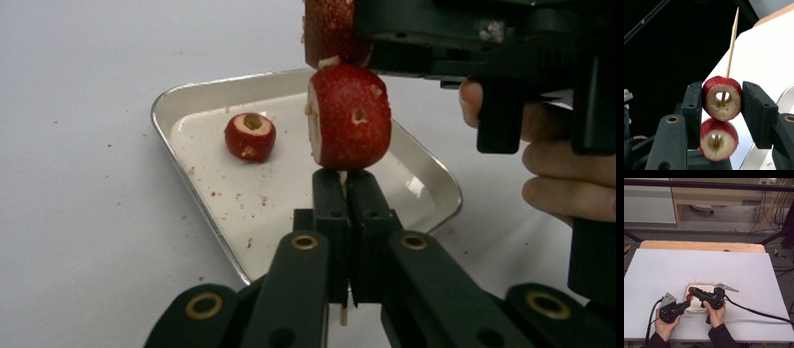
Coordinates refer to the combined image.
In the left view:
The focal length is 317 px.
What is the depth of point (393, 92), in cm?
29.8
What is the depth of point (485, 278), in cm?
17.9
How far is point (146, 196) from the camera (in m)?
0.155
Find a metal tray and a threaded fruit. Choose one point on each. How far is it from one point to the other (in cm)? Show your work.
Metal tray: pixel (189, 97), depth ≈ 19.3 cm
Threaded fruit: pixel (349, 118), depth ≈ 8.1 cm
Difference in the image plane ≈ 9.0 cm
Depth difference = 19.3 - 8.1 = 11.2 cm
Distance = √(difference in the image plane² + depth difference²) = √(9.0² + 11.2²) = 14.4 cm
